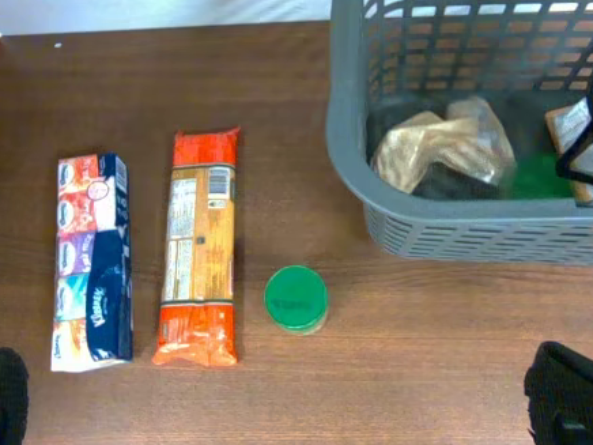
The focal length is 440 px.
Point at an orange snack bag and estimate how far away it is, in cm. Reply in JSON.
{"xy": [196, 319], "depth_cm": 51.2}
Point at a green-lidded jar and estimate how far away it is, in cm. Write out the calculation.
Location: (295, 293)
Edges: (296, 266), (296, 332)
Size in the image = 332 − 266 = 66 px
True size ≈ 6.8 cm
Distance = focal length × true size / size in the image = 440 × 6.8 / 66 = 45.3 cm
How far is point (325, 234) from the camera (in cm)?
56.7
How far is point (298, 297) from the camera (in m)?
0.459
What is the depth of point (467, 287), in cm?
53.0
